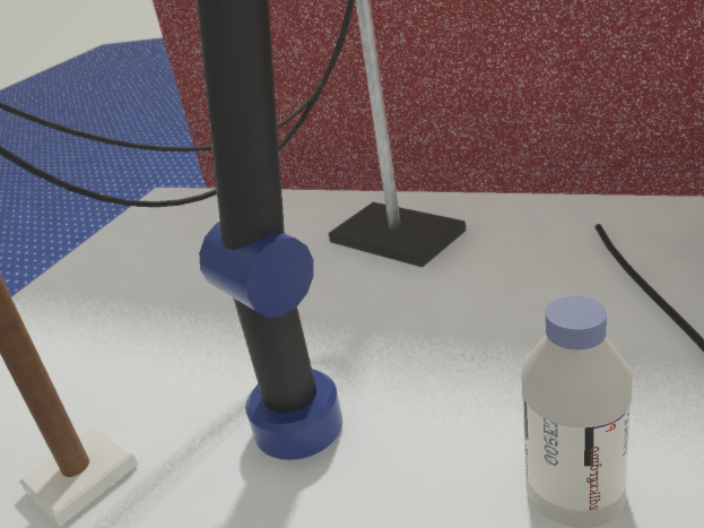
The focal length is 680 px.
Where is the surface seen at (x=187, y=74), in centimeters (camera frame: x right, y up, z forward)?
(-25.4, 29.2, 102.3)

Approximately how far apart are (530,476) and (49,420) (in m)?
0.319

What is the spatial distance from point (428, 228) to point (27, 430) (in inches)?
16.92

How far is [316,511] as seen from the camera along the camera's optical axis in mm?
446

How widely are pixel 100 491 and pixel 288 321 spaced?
0.631 ft

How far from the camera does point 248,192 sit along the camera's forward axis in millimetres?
400

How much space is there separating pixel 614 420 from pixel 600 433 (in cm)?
1.0

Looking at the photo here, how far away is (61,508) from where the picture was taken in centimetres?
46.0

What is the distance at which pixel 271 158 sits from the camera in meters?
0.401

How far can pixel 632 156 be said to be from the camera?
0.854 m

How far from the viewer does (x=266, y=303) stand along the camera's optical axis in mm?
418

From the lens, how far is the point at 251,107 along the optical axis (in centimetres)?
38.1

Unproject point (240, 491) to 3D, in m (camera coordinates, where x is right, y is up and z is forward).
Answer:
(-0.078, -0.158, 0.470)

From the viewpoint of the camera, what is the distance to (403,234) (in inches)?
28.28

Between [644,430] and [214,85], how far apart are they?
1.167 feet

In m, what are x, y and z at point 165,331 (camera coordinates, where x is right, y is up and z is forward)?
(-0.184, -0.067, 0.656)

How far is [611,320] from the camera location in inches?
22.49
